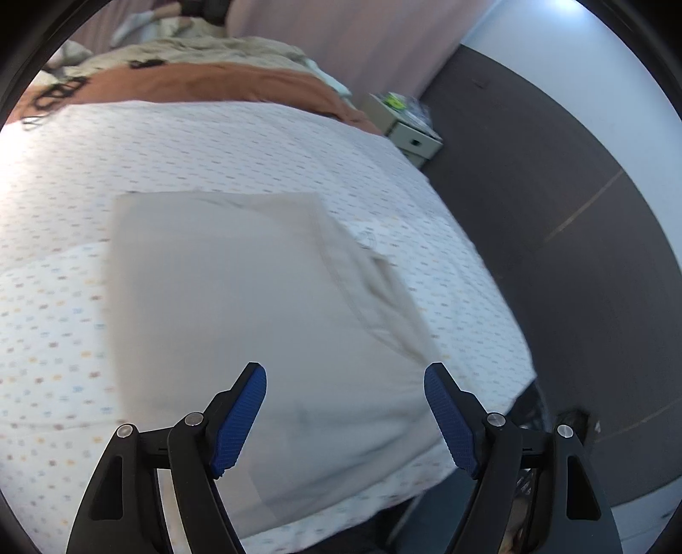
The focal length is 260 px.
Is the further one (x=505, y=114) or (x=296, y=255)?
(x=505, y=114)

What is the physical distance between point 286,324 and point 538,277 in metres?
1.374

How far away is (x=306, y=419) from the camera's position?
0.224 meters

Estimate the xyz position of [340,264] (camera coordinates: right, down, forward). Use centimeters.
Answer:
(-0.5, -4.0, 34.6)

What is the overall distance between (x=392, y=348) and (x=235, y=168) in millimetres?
357

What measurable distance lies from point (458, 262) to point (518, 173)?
1.045m

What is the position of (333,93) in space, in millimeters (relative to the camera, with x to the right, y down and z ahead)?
(-34, -640, 644)

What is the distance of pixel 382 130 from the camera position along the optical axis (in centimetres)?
125.4

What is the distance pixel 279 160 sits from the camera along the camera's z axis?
0.424 metres

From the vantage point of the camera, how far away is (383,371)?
0.974 feet

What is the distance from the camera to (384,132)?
124.6 cm

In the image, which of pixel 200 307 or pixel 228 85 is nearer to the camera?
pixel 200 307

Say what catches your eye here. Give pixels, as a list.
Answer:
- bed (63, 255)

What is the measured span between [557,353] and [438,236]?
114.6 centimetres

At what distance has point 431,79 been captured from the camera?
4.090ft

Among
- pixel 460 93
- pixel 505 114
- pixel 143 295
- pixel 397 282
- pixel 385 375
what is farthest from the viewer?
pixel 460 93

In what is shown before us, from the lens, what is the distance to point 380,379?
28.8 centimetres

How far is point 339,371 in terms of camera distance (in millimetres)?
270
